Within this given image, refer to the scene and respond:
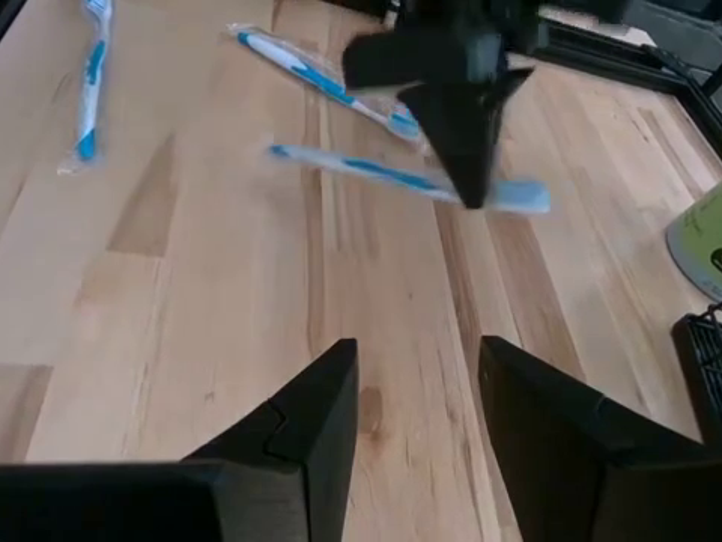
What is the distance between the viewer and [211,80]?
0.389 meters

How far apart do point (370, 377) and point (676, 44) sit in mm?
3892

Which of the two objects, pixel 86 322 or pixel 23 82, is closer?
pixel 86 322

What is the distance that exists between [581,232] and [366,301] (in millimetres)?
218

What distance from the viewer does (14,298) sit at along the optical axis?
0.814 ft

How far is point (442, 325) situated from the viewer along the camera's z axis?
312 millimetres

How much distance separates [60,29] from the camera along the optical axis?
374 millimetres

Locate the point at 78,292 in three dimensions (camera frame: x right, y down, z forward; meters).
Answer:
(-0.147, 0.011, 0.259)

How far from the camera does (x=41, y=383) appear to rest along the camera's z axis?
22.9cm

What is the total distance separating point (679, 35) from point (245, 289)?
158.34 inches

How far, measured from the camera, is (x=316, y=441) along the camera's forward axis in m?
0.063

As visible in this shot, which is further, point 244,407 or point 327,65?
point 327,65

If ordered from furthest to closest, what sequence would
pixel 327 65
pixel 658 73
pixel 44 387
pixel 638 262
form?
pixel 658 73 > pixel 327 65 > pixel 638 262 > pixel 44 387

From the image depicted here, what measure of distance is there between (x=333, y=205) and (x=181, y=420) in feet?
0.574

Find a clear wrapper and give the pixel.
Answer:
[385,170]

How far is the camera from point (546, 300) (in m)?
0.351

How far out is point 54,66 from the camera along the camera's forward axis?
1.145ft

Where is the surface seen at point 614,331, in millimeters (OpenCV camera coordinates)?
(188, 45, 351)
